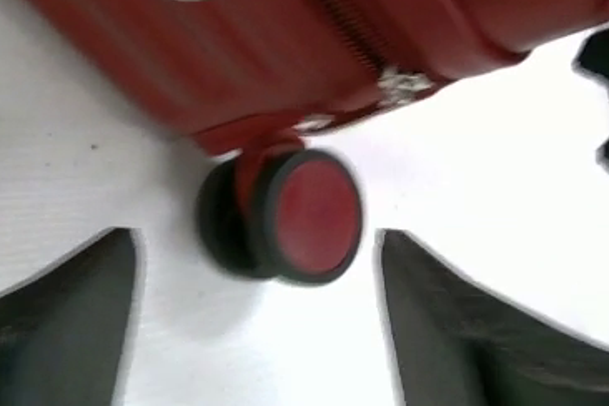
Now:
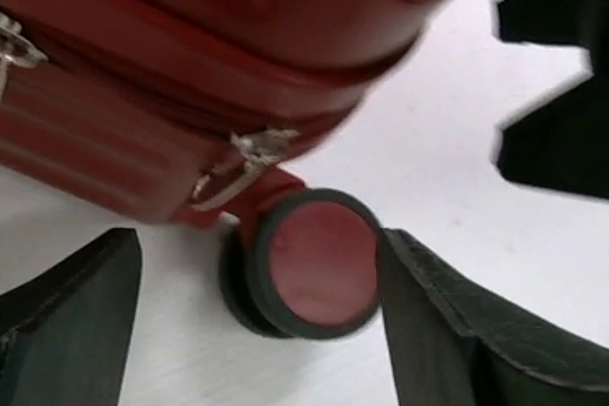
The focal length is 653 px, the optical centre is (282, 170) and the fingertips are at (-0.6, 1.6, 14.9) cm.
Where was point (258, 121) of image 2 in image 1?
[416, 68]
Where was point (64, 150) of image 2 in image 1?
[157, 37]
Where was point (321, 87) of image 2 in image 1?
[483, 56]
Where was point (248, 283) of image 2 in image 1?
[247, 220]
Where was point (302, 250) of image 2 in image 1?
[305, 201]
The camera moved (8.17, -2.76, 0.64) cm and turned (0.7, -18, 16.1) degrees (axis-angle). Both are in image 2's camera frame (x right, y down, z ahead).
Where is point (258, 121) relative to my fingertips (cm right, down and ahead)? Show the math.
Match in image 1: (416, 68)
Lens distortion: small
Corrected for the turn = (416, 68) rotated by (-0.7, 18, -16.1) degrees = (610, -3)
Parallax in x = 610 - 258 = 352 px
Pixels from centre = 610 - 282 = 328 px
Depth = (focal length * move right - pixels from centre * move ahead) / parallax = (653 * 8.17 - 328 * 0.64) / 352 = (5335.01 - 209.92) / 352 = 5125.09 / 352 = 14.6 cm
Right of the camera = (x - centre x) * depth / focal length = (258 - 282) * 14.6 / 653 = -0.5 cm
Down from the camera = (y - centre y) * depth / focal length = (121 - 170) * 14.6 / 653 = -1.1 cm
From the fingertips = (right, down, depth) - fingertips = (-0.5, -1.1, 14.6) - (-0.6, 1.6, 14.9) = (0.1, -2.7, -0.3) cm
Would the fingertips close on that exact spot? no
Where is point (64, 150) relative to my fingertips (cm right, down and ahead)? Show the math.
Match in image 1: (157, 37)
Lens distortion: small
Corrected for the turn = (157, 37) rotated by (-0.7, 18, -16.1) degrees = (331, 58)
Parallax in x = 331 - 64 = 267 px
Pixels from centre = 331 - 282 = 49 px
Depth = (focal length * move right - pixels from centre * move ahead) / parallax = (653 * 8.17 - 49 * 0.64) / 267 = (5335.01 - 31.36) / 267 = 5303.65 / 267 = 19.9 cm
Right of the camera = (x - centre x) * depth / focal length = (64 - 282) * 19.9 / 653 = -6.6 cm
Down from the camera = (y - centre y) * depth / focal length = (150 - 170) * 19.9 / 653 = -0.6 cm
From the fingertips = (right, down, depth) - fingertips = (-6.6, -0.6, 19.9) - (-0.6, 1.6, 14.9) = (-6.0, -2.2, 5.0) cm
Would the fingertips close on that exact spot? no
